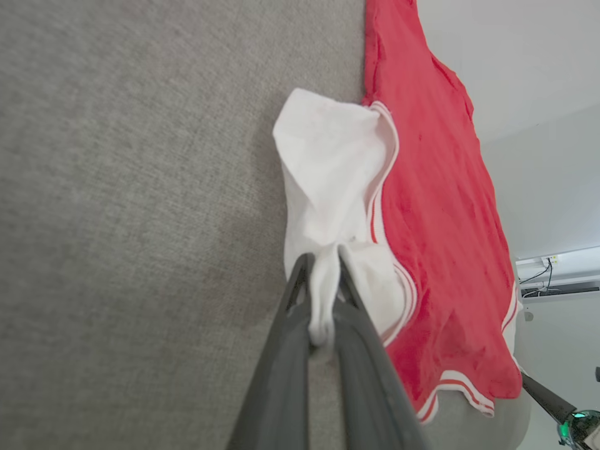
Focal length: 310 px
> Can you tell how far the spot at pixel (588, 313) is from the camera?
996 mm
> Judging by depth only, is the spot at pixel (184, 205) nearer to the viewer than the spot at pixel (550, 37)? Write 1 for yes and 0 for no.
1
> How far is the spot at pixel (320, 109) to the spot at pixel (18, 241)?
112 mm
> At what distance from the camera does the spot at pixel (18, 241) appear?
81 mm
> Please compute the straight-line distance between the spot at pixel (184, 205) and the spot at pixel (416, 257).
135 mm
